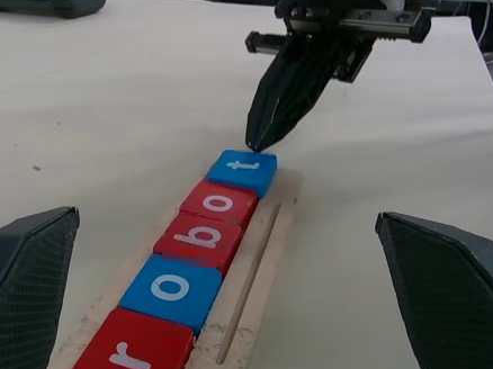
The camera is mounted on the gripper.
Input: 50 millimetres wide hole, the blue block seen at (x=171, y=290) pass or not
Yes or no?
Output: Yes
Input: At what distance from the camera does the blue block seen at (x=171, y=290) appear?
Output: 157 millimetres
